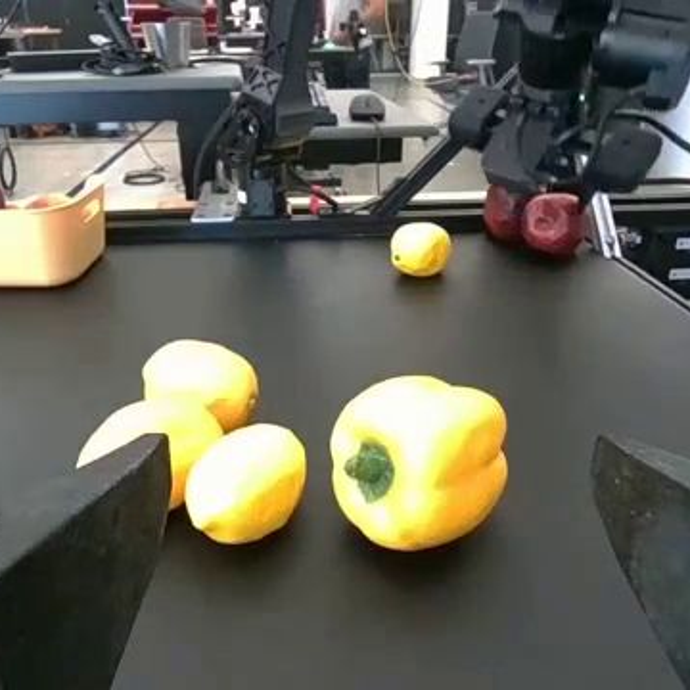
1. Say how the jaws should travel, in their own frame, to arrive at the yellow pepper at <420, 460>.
30 mm right, 84 mm down, 145 mm forward
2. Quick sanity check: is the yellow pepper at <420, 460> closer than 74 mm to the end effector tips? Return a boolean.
False
